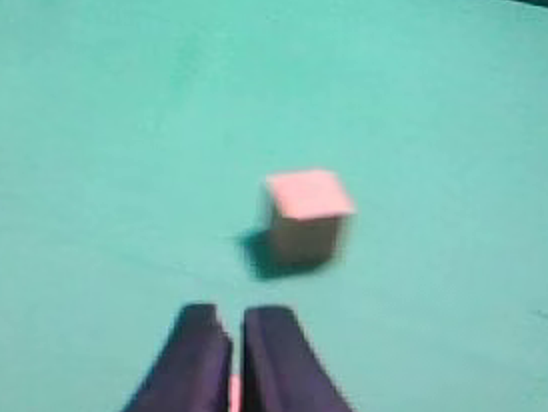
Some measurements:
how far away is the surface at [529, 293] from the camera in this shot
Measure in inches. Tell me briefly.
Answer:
Estimated at 18.1 inches.
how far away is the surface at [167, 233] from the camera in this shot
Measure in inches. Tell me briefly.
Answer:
Estimated at 18.3 inches.
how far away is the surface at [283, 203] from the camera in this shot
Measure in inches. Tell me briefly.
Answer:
Estimated at 17.6 inches.
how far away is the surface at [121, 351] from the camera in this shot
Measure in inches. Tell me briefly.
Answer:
Estimated at 16.1 inches.
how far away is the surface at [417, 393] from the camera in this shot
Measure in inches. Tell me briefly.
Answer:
Estimated at 16.1 inches.
